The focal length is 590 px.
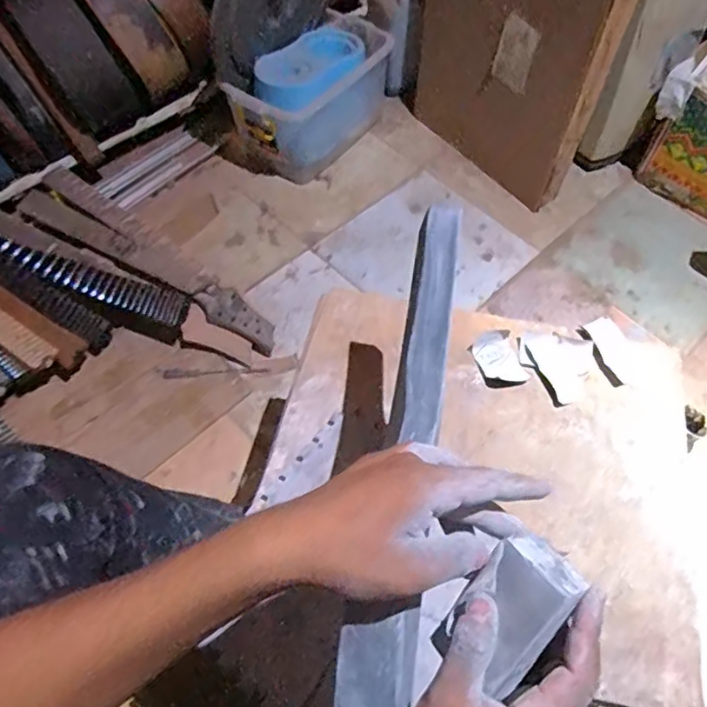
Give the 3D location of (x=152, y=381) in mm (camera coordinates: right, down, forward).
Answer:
(-402, 54, 1211)

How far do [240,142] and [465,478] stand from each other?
131.2 cm

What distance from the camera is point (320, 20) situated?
151.7 centimetres

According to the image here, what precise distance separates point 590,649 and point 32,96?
157.8 cm

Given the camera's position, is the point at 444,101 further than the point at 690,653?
Yes

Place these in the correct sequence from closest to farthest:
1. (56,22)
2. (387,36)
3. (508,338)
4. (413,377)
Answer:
(413,377) → (508,338) → (56,22) → (387,36)

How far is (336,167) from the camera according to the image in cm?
154.6

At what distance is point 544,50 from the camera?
1.203 m

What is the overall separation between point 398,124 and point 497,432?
1112mm

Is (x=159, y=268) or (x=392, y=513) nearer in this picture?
(x=392, y=513)

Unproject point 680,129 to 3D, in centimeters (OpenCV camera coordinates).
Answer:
(76.3, -52.4, 130.6)

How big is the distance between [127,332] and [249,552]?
3.366ft

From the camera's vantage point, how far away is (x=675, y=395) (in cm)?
75.7

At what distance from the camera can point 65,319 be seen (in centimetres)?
123.3

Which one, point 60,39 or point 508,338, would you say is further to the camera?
point 60,39

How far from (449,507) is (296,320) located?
1.007 metres

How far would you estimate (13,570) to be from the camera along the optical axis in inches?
19.34

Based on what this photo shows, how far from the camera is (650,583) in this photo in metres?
0.638

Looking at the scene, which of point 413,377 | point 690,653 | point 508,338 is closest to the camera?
point 413,377

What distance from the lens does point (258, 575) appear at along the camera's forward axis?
0.307m

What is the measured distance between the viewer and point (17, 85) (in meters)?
1.362

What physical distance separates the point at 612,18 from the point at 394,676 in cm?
117.8

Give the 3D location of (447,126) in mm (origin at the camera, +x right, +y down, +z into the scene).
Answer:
(258, -622, 1569)
